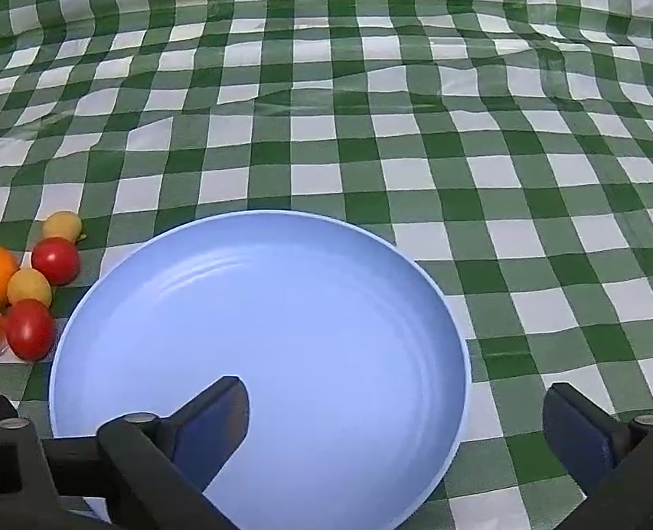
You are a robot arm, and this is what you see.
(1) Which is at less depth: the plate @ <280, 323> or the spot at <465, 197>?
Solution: the plate @ <280, 323>
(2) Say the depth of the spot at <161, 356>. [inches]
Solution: 11.1 inches
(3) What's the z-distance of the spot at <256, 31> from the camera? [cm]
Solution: 50.0 centimetres
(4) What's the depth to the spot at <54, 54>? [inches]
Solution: 19.9 inches
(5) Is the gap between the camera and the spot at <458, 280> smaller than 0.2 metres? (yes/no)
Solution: no
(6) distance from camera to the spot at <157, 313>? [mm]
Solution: 298 millimetres
